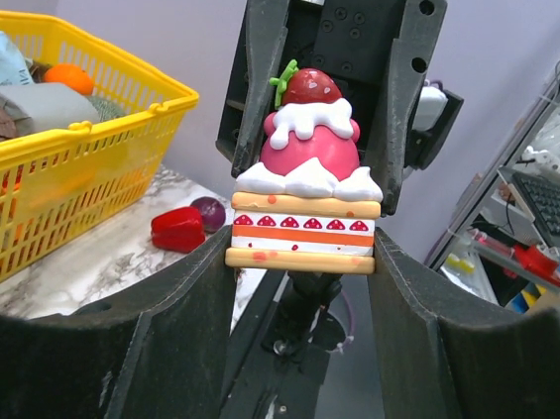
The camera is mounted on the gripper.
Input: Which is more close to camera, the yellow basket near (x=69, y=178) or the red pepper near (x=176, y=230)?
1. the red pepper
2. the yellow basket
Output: 2
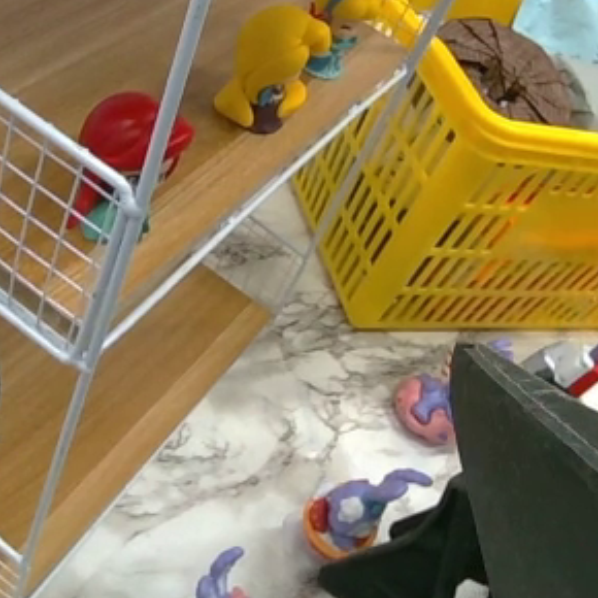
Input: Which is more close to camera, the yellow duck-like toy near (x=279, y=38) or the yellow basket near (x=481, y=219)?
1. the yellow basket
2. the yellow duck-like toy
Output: 2
